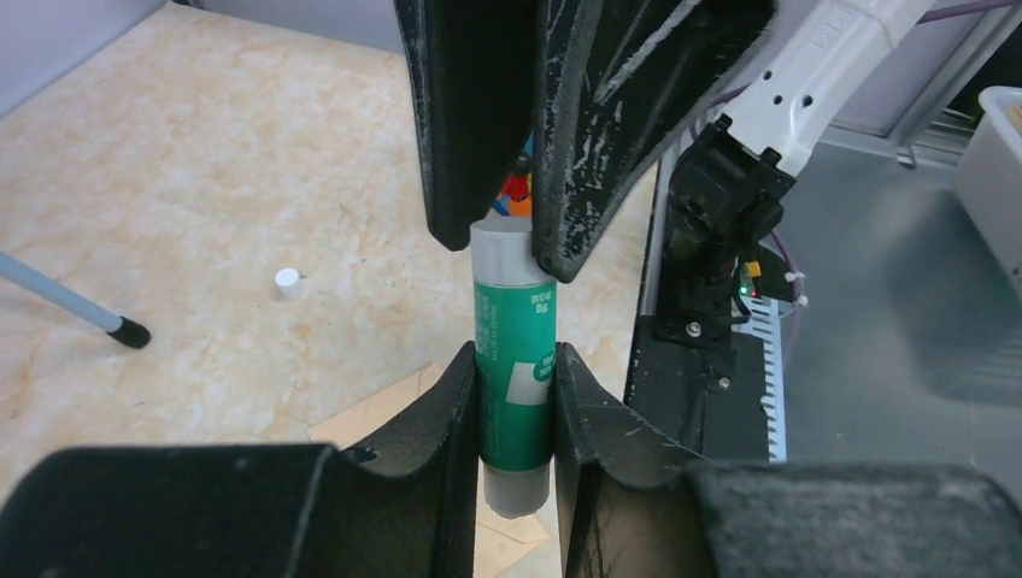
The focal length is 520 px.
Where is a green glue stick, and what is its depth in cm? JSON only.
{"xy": [514, 360], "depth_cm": 11.7}
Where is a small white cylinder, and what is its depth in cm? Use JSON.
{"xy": [287, 282], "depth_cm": 45.0}
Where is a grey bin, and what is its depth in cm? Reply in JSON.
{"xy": [994, 169], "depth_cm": 53.4}
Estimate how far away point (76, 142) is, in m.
0.550
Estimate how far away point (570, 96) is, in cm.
9.5
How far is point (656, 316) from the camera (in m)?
0.475
